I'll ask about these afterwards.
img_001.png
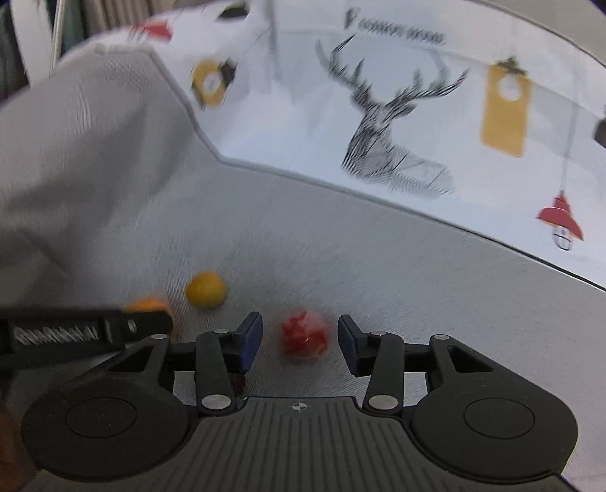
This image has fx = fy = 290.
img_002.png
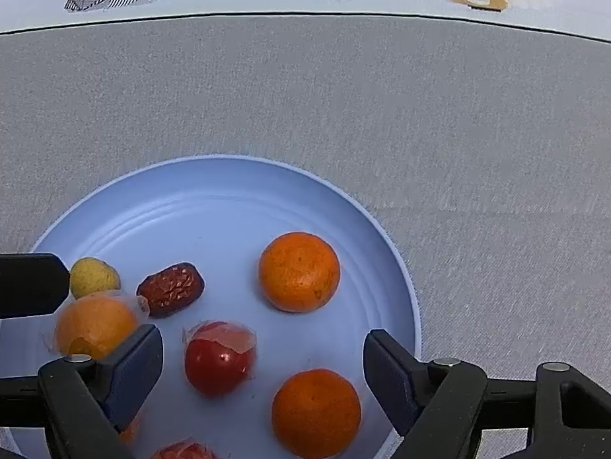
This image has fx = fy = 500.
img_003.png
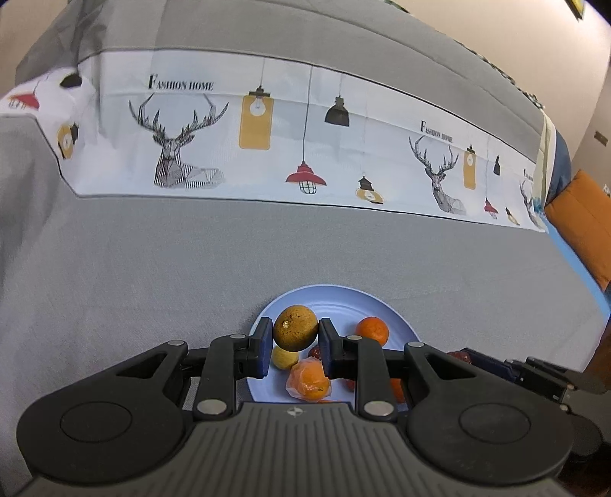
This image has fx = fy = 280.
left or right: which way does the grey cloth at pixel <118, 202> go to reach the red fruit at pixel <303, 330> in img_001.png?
Right
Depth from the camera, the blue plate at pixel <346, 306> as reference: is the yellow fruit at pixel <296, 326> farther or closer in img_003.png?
Closer
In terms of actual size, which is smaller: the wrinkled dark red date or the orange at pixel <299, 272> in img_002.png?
The wrinkled dark red date
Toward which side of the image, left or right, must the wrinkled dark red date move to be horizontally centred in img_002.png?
Right
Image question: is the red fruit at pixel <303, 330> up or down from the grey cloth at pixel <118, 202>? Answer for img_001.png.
Down
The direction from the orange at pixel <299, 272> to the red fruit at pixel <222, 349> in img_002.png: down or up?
Down
